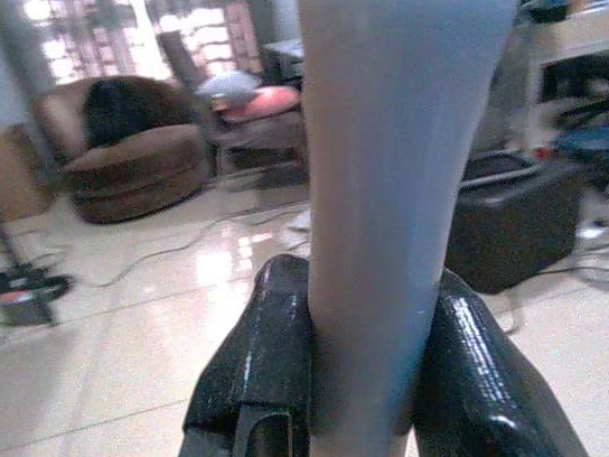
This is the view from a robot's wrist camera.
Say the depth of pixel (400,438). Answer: ~8.1 cm.
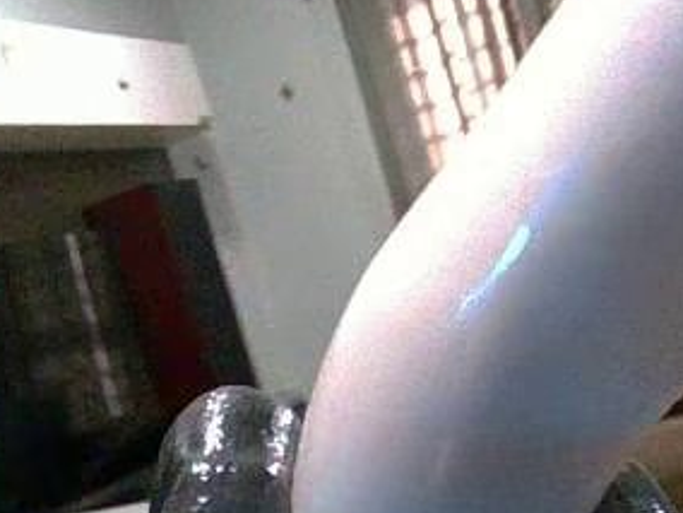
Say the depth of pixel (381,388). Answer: ~6.4 cm.
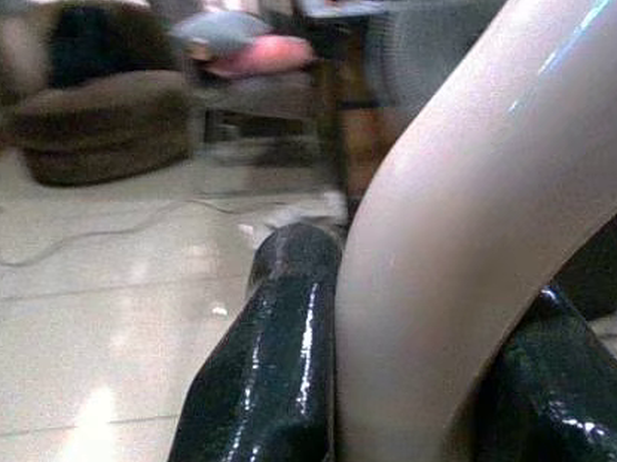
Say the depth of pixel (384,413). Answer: ~6.9 cm.
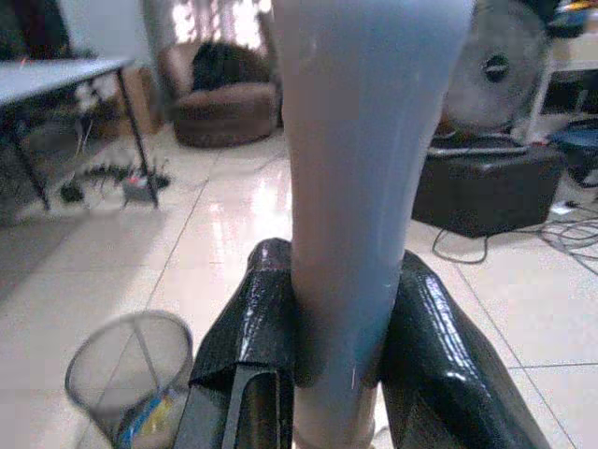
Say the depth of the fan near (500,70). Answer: ~123.9 cm.
